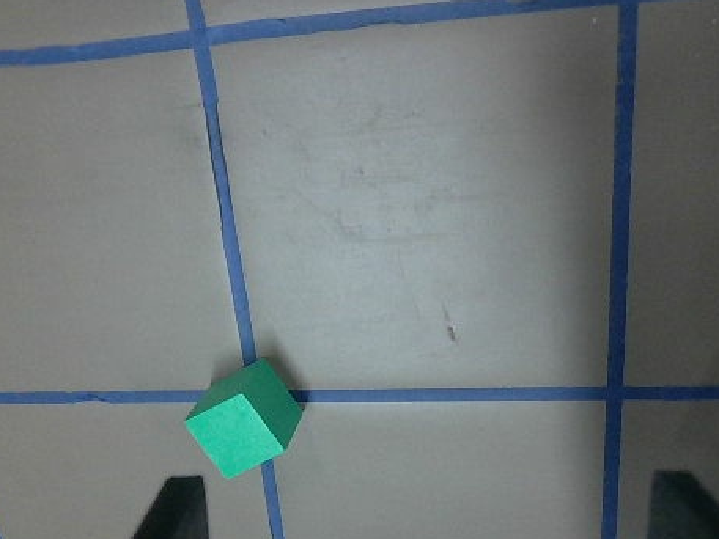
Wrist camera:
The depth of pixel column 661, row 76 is 40.2 centimeters.
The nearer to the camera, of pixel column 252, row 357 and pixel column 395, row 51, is pixel column 395, row 51.
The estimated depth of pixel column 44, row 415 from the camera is 54.8 centimeters.
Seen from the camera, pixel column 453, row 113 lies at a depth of 42.7 centimeters.
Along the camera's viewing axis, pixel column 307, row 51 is 43.0 centimeters out.
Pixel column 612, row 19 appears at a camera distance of 39.7 centimeters.
